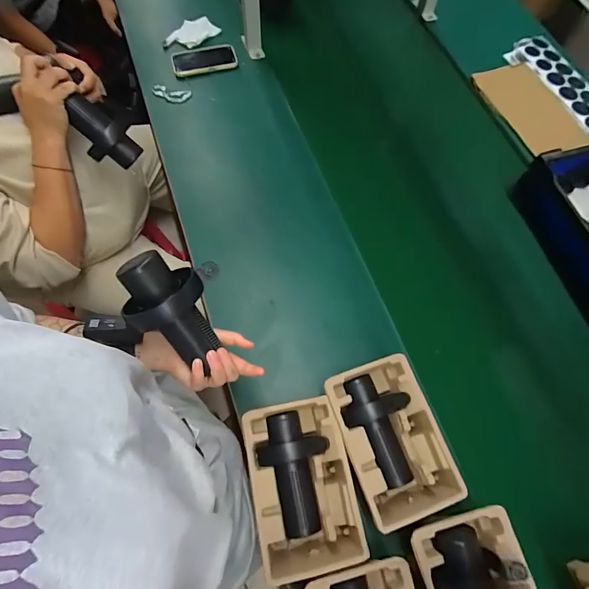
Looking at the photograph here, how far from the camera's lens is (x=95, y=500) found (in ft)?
0.741

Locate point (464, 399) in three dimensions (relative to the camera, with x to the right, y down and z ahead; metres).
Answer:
(0.393, 0.242, 0.837)

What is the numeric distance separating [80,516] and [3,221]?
0.562 metres

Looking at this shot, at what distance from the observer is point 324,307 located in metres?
0.902

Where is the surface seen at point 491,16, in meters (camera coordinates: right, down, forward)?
(0.625, -0.878, 1.147)

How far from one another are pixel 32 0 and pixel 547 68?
60.67 inches

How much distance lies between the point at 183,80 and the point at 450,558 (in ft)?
3.691

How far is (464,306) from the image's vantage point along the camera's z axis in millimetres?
816

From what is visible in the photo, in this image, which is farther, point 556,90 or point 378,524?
point 556,90

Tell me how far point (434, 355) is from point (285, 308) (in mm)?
373

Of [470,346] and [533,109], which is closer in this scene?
[470,346]

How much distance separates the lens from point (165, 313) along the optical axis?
1.353 feet

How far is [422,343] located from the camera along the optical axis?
85.7 cm

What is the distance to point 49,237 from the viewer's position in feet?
2.266

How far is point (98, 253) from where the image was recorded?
810 mm

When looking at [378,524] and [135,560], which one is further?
[378,524]

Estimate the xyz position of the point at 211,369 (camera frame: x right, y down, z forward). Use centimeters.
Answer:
(-10.9, 9.9, 47.4)

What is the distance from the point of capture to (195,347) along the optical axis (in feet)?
1.497

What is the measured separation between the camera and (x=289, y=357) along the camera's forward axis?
907 millimetres

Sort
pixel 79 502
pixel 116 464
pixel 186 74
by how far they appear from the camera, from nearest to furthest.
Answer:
pixel 79 502 → pixel 116 464 → pixel 186 74

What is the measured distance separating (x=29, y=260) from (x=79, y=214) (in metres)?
0.140

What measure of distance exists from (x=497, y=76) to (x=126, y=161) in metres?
0.993

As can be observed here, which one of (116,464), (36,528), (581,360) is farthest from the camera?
(581,360)
